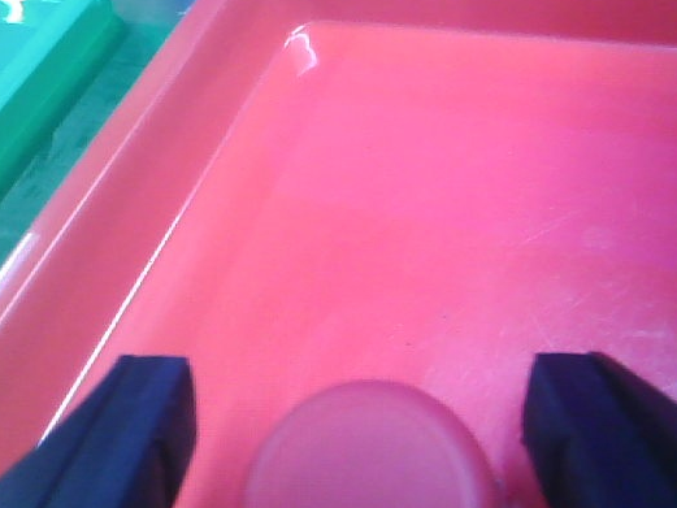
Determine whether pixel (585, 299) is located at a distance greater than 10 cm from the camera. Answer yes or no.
yes

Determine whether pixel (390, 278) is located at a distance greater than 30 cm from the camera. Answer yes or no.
no

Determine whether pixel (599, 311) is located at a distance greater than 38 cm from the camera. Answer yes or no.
no

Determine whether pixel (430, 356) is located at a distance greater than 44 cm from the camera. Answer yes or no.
no

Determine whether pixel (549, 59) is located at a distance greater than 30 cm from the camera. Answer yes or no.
no

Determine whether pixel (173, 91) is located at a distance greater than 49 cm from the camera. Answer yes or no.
no

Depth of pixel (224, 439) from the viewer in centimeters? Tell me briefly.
By my estimate, pixel (224, 439) is 18.6 cm from the camera.

